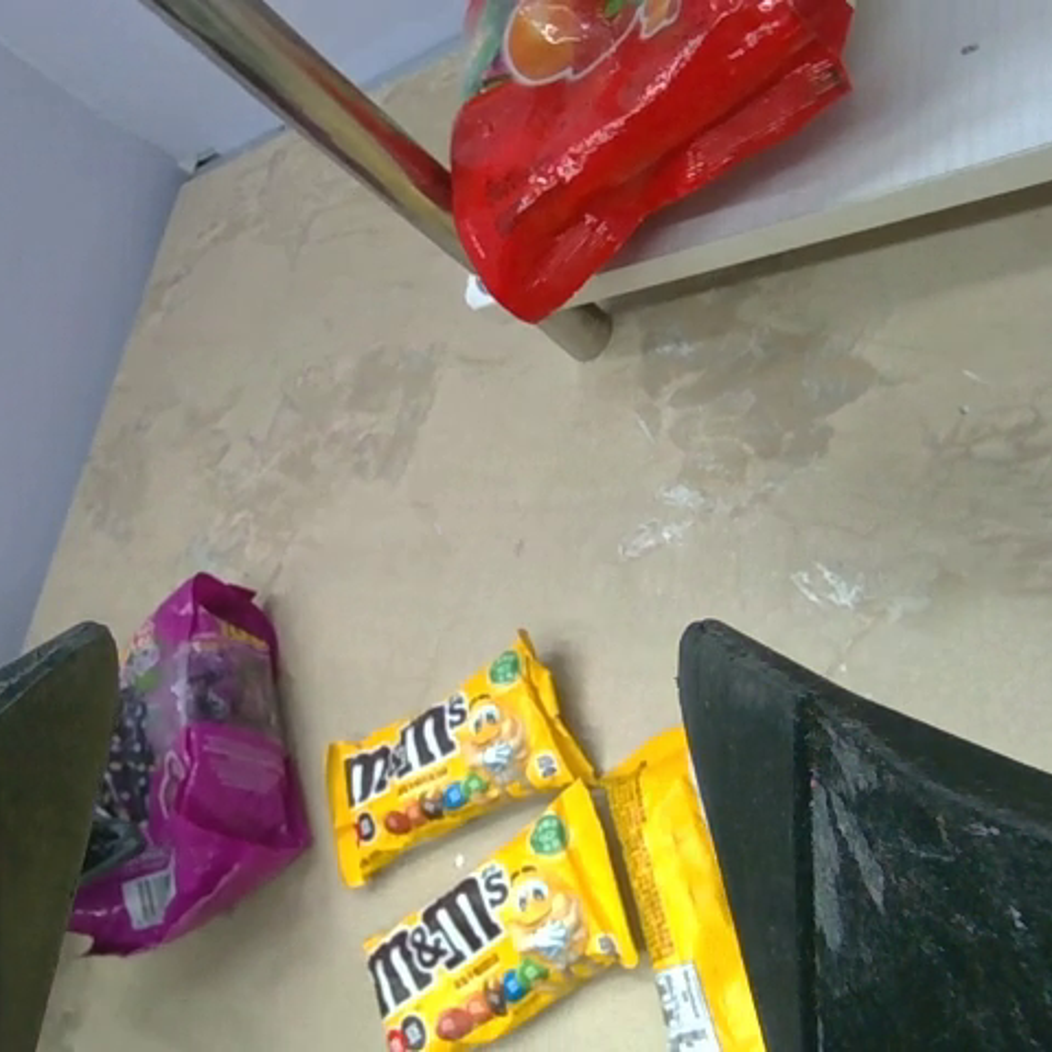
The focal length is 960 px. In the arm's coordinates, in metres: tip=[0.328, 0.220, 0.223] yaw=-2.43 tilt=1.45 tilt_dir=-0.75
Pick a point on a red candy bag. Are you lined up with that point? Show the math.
Red candy bag: at (632, 93)
Where the gripper would land if lowered vertically: (886, 844)
Error right in the picture ~ 0.022 m (measured parallel to the ground, though from here the point appears left of the landing spot)
Error up in the picture ~ 0.194 m
Picture right, in the arm's axes = (cos(yaw), sin(yaw)) = (cos(-2.43), sin(-2.43)) = (-0.757, -0.653)
Picture up, in the arm's axes = (-sin(yaw), cos(yaw)) = (0.653, -0.757)
Move = error right * picture right + error up * picture up = 0.022 * (-0.757, -0.653) + 0.194 * (0.653, -0.757) = (0.110, -0.161) m
New position = tip + move = (0.328, 0.220) + (0.110, -0.161) = (0.438, 0.059) m
Length of the move = sqrt(0.110**2 + (-0.161)**2) = 0.195 m
Lined up (within 0.02 m)? 0.195 >= 0.02, so no
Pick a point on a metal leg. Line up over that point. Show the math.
Metal leg: at (419, 176)
Where the gripper would land if lowered vertically: (886, 844)
Error right in the picture ~ -0.064 m
Error up in the picture ~ 0.228 m
Picture right, in the arm's axes = (cos(yaw), sin(yaw)) = (cos(-2.43), sin(-2.43)) = (-0.757, -0.653)
Picture up, in the arm's axes = (-sin(yaw), cos(yaw)) = (0.653, -0.757)
Move = error right * picture right + error up * picture up = -0.064 * (-0.757, -0.653) + 0.228 * (0.653, -0.757) = (0.197, -0.131) m
New position = tip + move = (0.328, 0.220) + (0.197, -0.131) = (0.525, 0.089) m
Length of the move = sqrt(0.197**2 + (-0.131)**2) = 0.237 m
Lined up already (within 0.02 m)? 0.237 >= 0.02, so no
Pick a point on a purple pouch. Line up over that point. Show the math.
Purple pouch: at (200, 768)
Where the gripper would land if lowered vertically: (886, 844)
Error right in the picture ~ -0.263 m
Error up in the picture ~ 0.062 m
Picture right, in the arm's axes = (cos(yaw), sin(yaw)) = (cos(-2.43), sin(-2.43)) = (-0.757, -0.653)
Picture up, in the arm's axes = (-sin(yaw), cos(yaw)) = (0.653, -0.757)
Move = error right * picture right + error up * picture up = -0.263 * (-0.757, -0.653) + 0.062 * (0.653, -0.757) = (0.240, 0.125) m
New position = tip + move = (0.328, 0.220) + (0.240, 0.125) = (0.568, 0.345) m
Length of the move = sqrt(0.240**2 + 0.125**2) = 0.271 m
Lined up already (within 0.02 m)? 0.271 >= 0.02, so no
